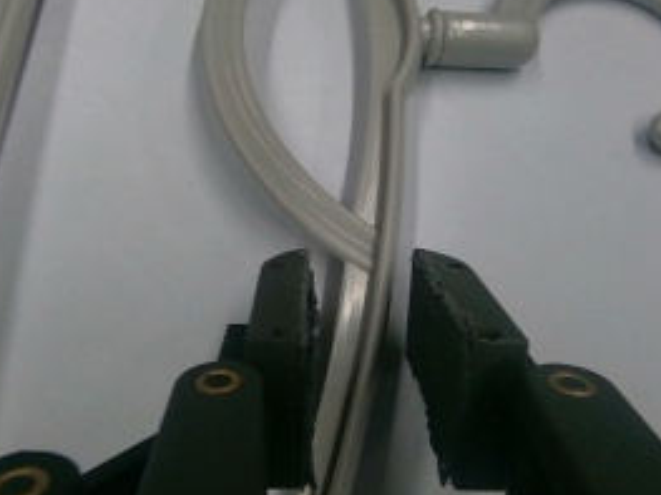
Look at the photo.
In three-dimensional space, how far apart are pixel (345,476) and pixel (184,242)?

Around 0.059 m.

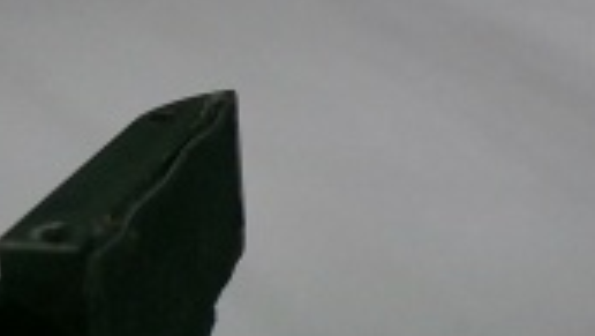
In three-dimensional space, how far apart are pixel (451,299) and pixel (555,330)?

Around 0.029 m.

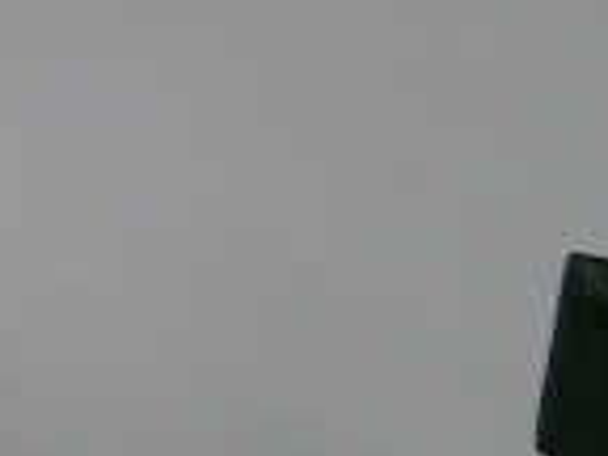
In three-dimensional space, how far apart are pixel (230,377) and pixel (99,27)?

Around 0.176 m.

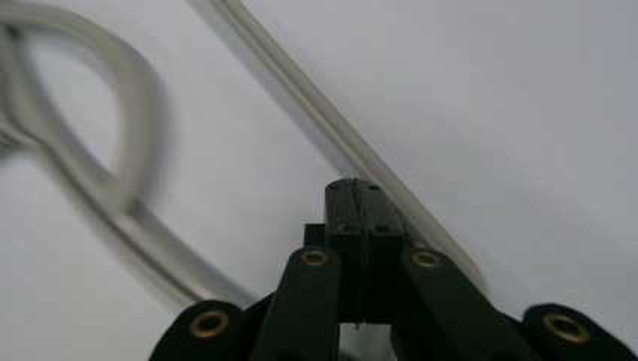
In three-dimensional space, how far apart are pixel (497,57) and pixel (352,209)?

Around 0.133 m.

